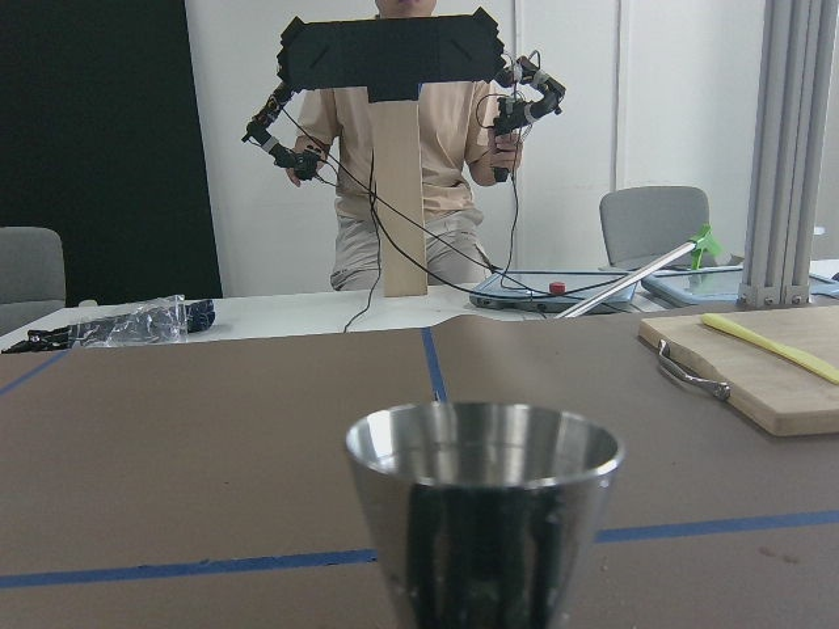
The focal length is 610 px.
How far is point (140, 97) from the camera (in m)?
2.279
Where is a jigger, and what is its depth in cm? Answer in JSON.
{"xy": [481, 497], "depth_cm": 18.1}
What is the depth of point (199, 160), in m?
2.359
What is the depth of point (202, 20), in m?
2.296
